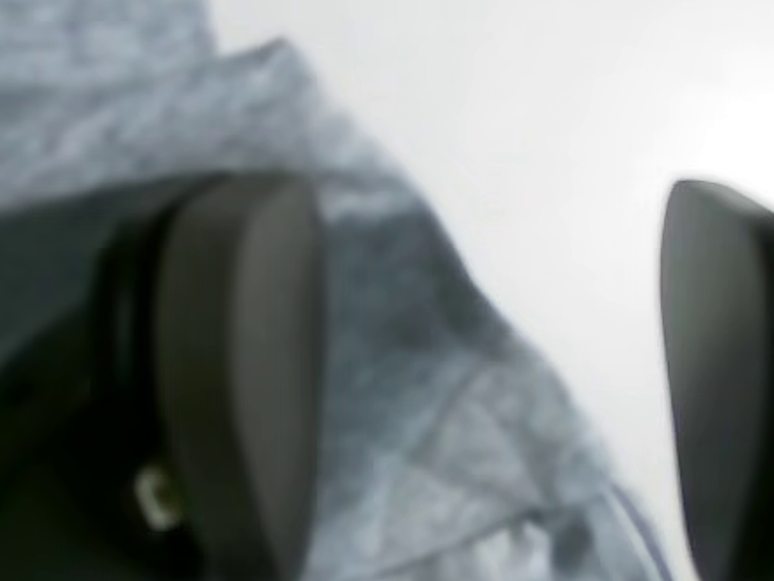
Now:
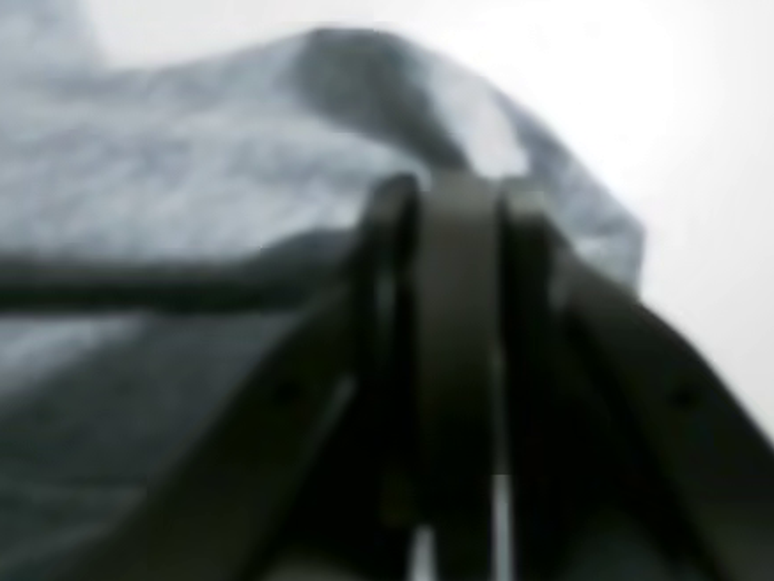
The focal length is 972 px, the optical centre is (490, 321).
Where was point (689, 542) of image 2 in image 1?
on the gripper
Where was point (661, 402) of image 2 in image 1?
on the gripper
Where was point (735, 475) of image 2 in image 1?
on the gripper
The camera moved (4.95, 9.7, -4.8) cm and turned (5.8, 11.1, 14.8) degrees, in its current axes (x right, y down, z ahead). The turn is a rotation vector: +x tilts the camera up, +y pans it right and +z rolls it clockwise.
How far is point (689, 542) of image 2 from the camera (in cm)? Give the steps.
Match in image 1: it moves with the camera, so can't triangulate
Depth ≈ 6.9 cm
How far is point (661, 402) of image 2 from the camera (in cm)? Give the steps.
Match in image 1: it moves with the camera, so can't triangulate
Depth ≈ 8.3 cm
